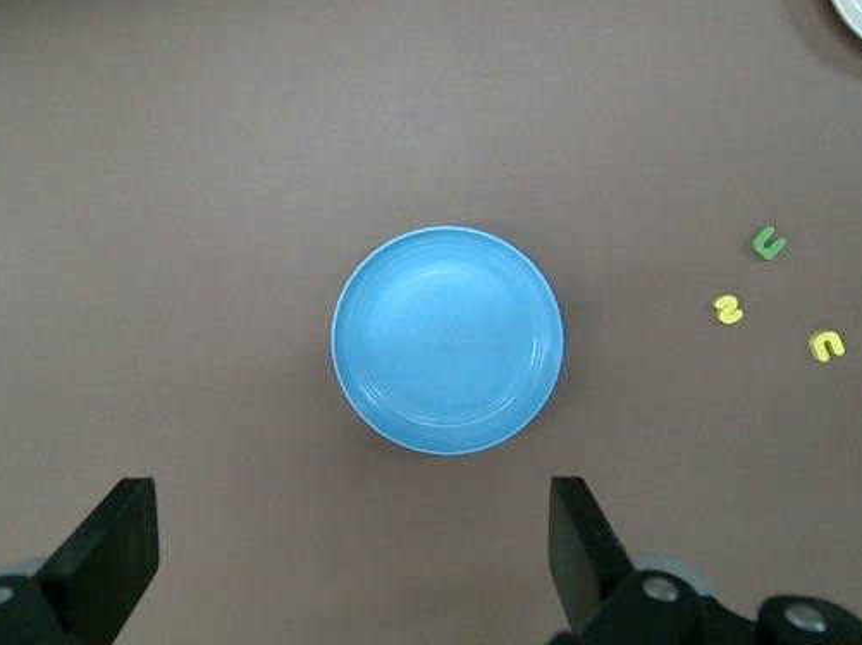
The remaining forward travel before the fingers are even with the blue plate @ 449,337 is 41.9cm.
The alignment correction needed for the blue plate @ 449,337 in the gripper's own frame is 5.6cm right and 6.1cm down.
